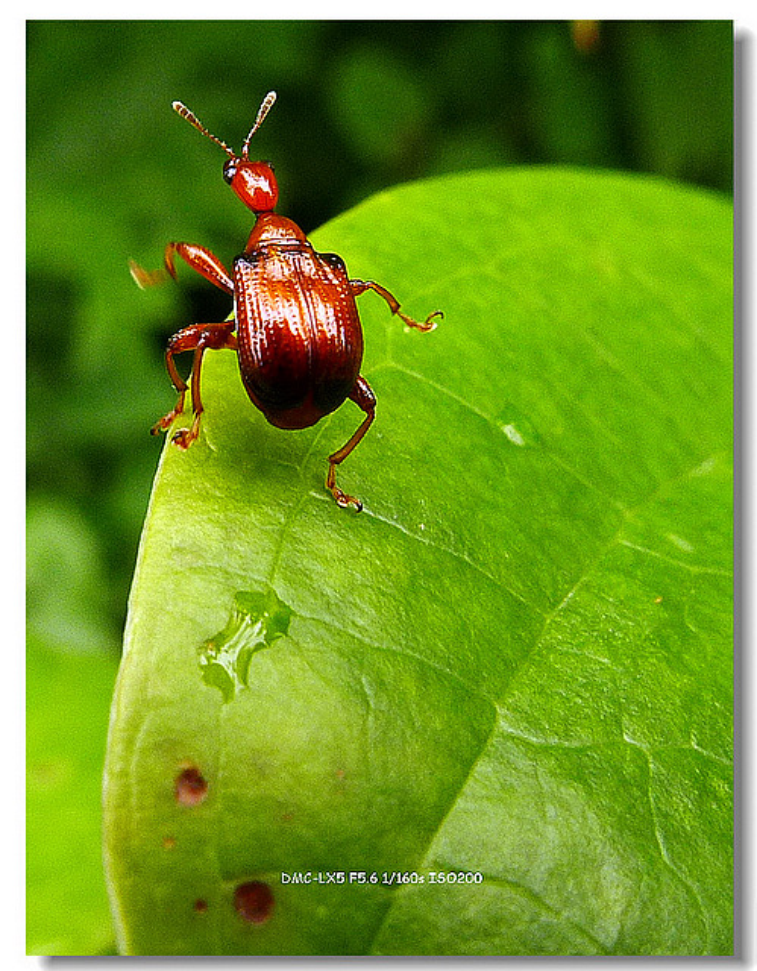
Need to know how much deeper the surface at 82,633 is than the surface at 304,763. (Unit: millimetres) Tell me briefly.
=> About 22 millimetres further away.
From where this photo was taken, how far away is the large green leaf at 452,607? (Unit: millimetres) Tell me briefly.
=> Somewhere near 44 millimetres.
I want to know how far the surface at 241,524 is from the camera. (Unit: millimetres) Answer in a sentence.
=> It's about 43 millimetres away.
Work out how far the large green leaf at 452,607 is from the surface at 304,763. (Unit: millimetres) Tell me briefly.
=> Approximately 6 millimetres.
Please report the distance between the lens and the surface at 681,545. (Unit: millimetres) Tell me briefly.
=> About 47 millimetres from the camera.
